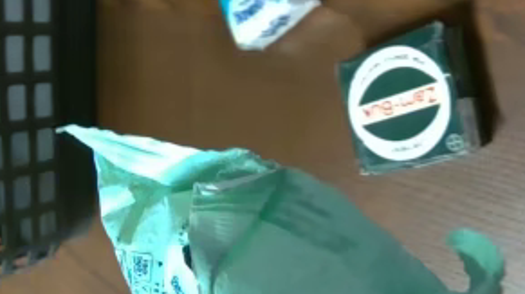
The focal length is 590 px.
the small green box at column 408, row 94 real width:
6.3 cm
